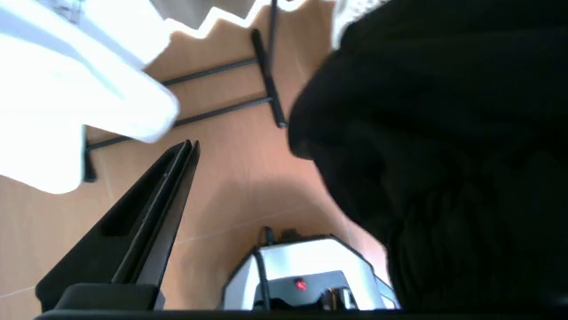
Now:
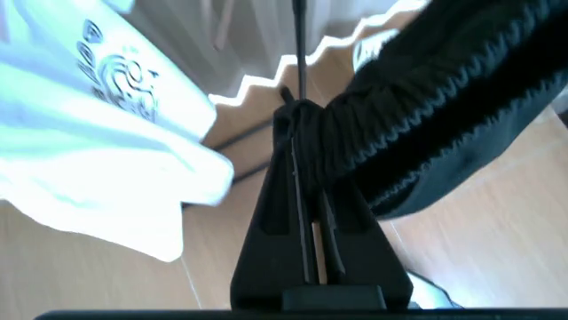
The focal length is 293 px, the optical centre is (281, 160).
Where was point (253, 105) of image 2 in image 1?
[218, 42]
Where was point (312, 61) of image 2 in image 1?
[293, 8]
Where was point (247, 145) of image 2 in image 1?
[203, 86]
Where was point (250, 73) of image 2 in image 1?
[220, 6]
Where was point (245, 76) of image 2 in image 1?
[213, 8]
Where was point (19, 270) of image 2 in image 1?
out of view
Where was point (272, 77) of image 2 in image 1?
[244, 17]
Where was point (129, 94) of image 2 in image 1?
out of view
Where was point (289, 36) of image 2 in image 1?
out of view
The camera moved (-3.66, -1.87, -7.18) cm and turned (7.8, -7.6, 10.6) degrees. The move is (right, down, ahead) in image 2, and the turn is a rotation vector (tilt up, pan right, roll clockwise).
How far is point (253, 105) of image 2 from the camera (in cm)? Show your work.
In image 1: (218, 42)
Lens distortion: small
Without the rotation = (218, 42) rotated by (-7.8, 7.6, -10.6) degrees = (244, 97)
Shift in x = 244 − 253 = -9 px, too small to triangulate
Estimated depth ≈ 129.1 cm
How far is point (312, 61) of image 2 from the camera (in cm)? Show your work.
In image 1: (293, 8)
Lens distortion: small
Without the rotation = (293, 8) rotated by (-7.8, 7.6, -10.6) degrees = (307, 51)
Shift in y = 51 − 61 = -10 px
Pixels from centre = 51 − 160 = -109 px
Depth = (focal length × move down − pixels from centre × move ahead) / shift = (293 × (-1.87) − (-109) × (-7.18)) / (-10) = (-547.91 − 782.62) / (-10) = -1330.53 / (-10) = 133.1 cm
